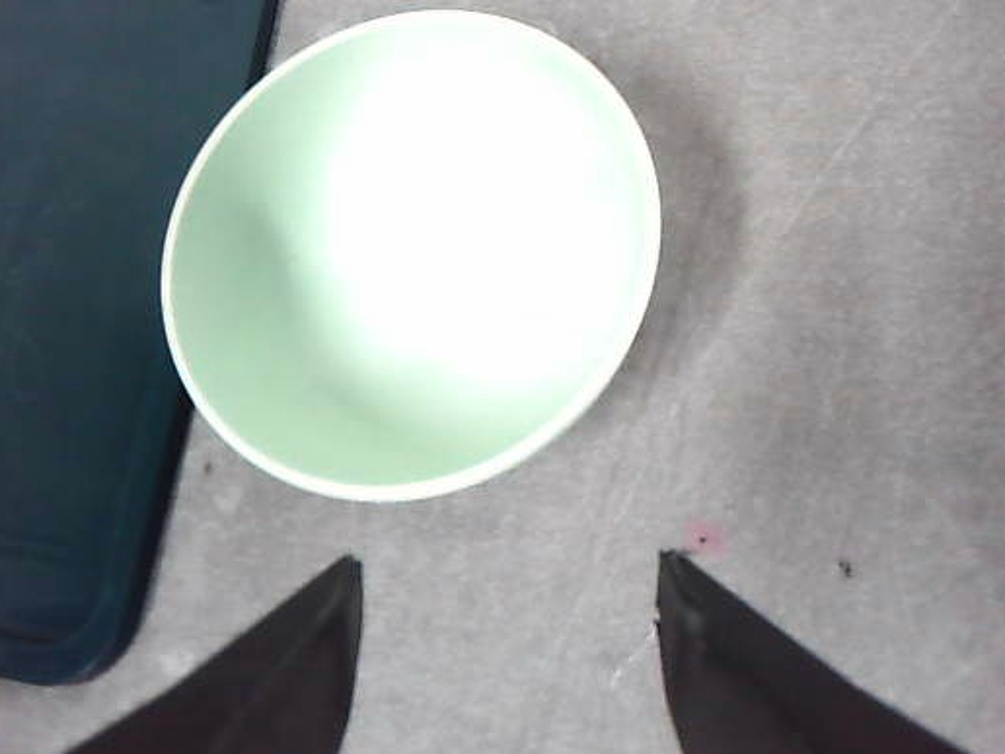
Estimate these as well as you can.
I'd like to know the width of the green bowl. Report lengths in m. Round it.
Answer:
approximately 0.14 meters
So how far is the green bowl at [413, 242] from the dark tray at [63, 86] in m? Round it.
Answer:
approximately 0.16 meters
